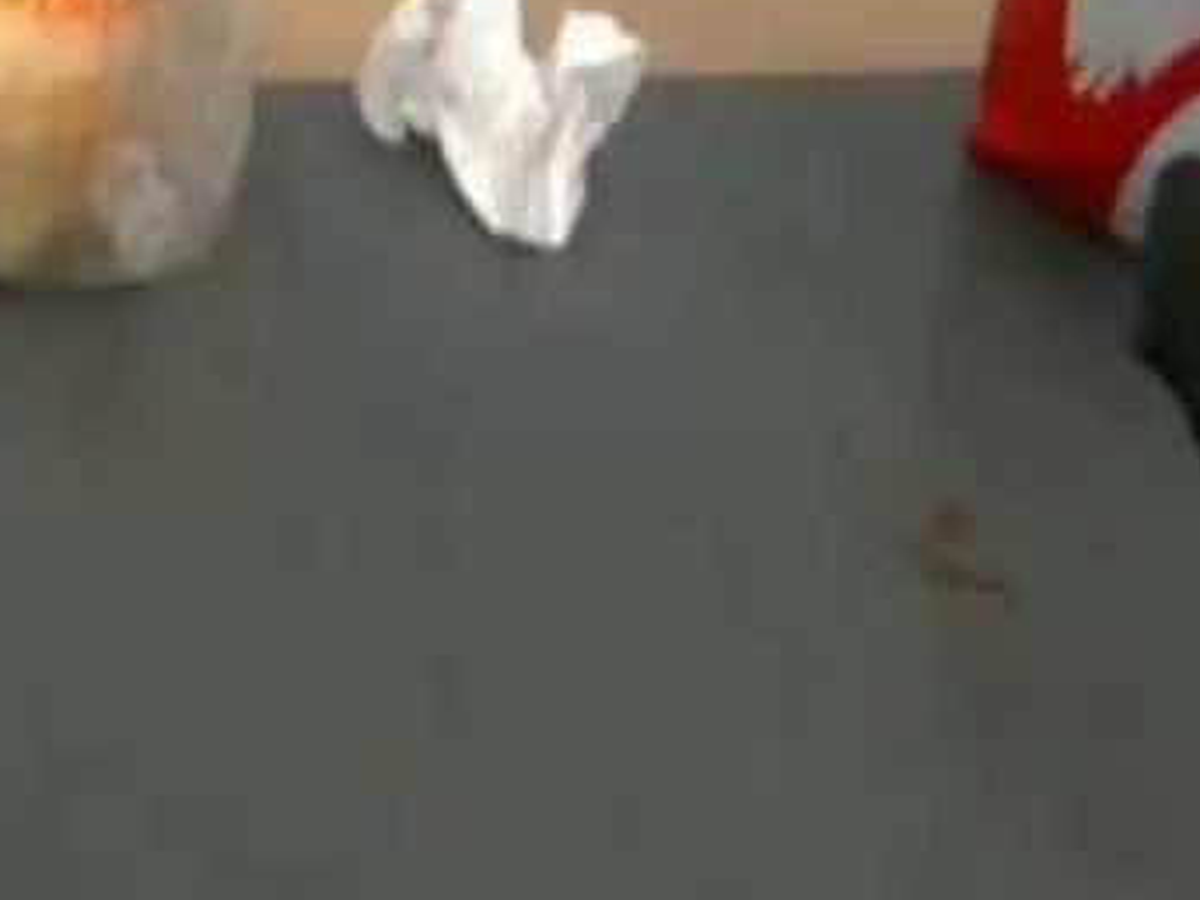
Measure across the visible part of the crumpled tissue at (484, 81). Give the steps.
Physical size ≈ 6.9 cm
Edge pixels: (387, 17), (594, 154)
Size in pixels = sqrt((594 - 387)^2 + (154 - 17)^2) = 248 px
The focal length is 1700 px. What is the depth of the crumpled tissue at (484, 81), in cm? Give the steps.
Depth = focal length * physical size / size in pixels = 1700 * 6.9 / 248 = 47.3 cm
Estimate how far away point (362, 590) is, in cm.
33.2
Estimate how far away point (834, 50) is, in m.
0.631
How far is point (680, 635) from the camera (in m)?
0.330
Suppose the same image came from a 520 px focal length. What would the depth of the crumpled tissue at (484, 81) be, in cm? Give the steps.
Depth = focal length * physical size / size in pixels = 520 * 6.9 / 248 = 14.5 cm
